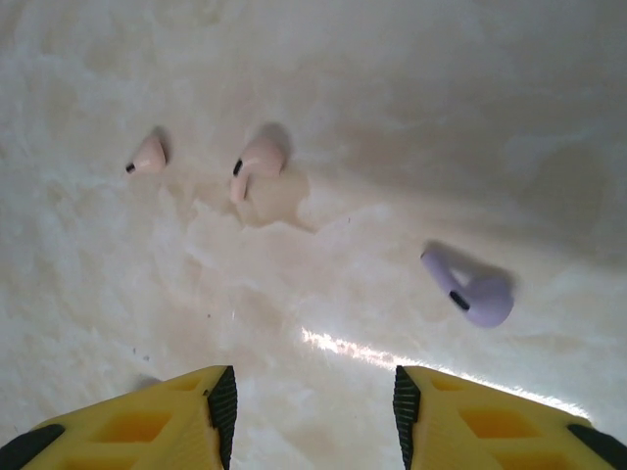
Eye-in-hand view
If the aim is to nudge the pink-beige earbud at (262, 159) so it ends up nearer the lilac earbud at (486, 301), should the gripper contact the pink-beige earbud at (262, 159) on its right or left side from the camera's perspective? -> Left.
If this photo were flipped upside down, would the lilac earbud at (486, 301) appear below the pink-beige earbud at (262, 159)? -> No.
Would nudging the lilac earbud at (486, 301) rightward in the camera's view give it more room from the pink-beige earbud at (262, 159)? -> Yes.
